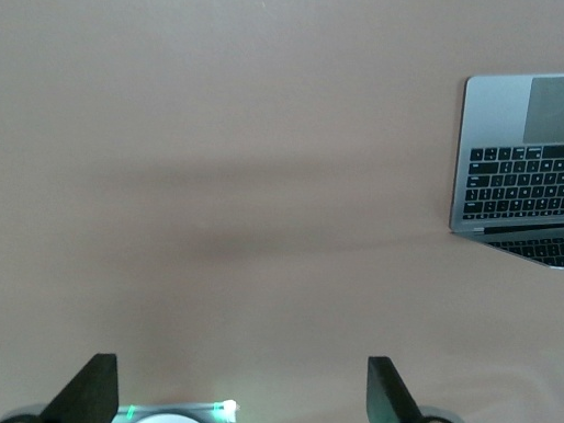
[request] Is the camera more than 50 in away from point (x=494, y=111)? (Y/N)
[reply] N
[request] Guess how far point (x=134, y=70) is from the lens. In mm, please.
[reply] 489 mm
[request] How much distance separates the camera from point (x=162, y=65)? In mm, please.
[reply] 490 mm
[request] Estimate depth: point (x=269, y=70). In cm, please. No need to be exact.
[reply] 50 cm
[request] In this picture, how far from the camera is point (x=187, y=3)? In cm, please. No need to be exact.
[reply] 47 cm
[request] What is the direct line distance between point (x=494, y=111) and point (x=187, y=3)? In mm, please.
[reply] 399 mm
